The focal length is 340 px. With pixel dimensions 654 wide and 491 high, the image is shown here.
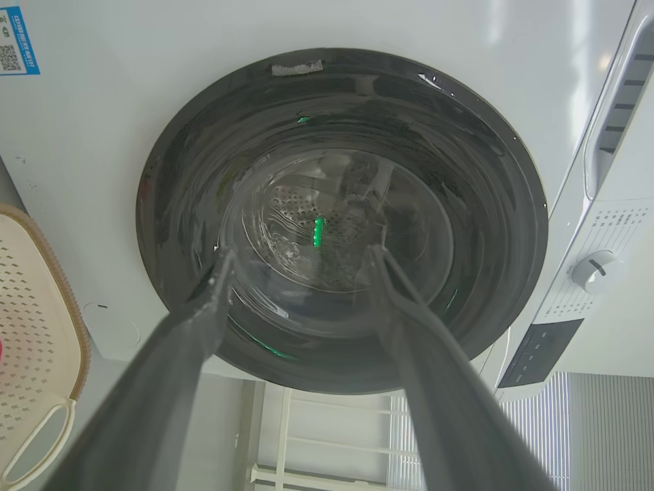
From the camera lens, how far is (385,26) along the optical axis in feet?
0.996

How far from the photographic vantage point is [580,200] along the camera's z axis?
15.73 inches

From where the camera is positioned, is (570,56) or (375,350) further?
(375,350)

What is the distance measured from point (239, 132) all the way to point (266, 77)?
0.210 ft

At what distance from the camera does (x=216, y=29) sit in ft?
1.046

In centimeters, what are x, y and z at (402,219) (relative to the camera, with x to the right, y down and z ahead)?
(9.9, -3.5, 44.6)

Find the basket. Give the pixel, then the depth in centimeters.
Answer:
(33, 328), 43.2 centimeters

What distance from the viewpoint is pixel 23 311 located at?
42.1 cm

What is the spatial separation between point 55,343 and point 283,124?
1.440 feet

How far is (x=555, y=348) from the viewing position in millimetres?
548

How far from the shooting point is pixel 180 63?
0.339 metres

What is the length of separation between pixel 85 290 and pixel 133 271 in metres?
0.122

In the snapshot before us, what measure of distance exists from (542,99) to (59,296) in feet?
1.998

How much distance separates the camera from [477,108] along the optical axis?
31.7 centimetres

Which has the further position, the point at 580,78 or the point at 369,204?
the point at 369,204

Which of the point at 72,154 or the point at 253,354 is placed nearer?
the point at 72,154

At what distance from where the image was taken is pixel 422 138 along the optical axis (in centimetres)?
33.8

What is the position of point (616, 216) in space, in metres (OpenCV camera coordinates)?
(0.354, -0.036, 0.415)
